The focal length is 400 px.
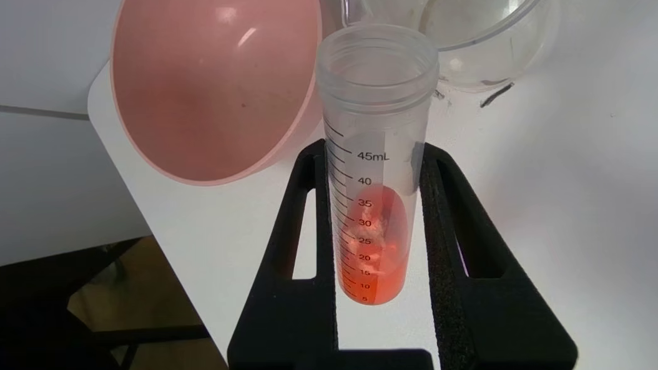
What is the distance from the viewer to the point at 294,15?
0.267 m

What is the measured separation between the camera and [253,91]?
0.960ft

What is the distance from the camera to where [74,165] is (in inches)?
18.93

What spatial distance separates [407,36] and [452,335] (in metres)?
0.075

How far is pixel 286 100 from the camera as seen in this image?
0.929 ft

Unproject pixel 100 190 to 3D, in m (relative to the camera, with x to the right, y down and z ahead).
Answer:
(-0.324, 0.008, 0.580)

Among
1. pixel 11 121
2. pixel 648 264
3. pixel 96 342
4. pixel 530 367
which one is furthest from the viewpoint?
pixel 96 342

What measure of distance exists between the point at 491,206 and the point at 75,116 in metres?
0.391

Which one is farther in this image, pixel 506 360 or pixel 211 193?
pixel 211 193

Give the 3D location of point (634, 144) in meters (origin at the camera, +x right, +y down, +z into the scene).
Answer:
(0.159, -0.021, 0.202)

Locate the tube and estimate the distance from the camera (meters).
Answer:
(374, 166), 0.110 meters

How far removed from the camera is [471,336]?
6.8 centimetres

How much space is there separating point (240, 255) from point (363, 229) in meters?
0.212

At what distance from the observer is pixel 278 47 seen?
0.281 metres

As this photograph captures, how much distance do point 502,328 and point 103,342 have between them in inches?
39.43

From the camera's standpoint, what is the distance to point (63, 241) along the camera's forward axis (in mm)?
689

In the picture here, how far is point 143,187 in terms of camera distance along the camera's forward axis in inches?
14.08

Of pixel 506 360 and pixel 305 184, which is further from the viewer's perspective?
pixel 305 184
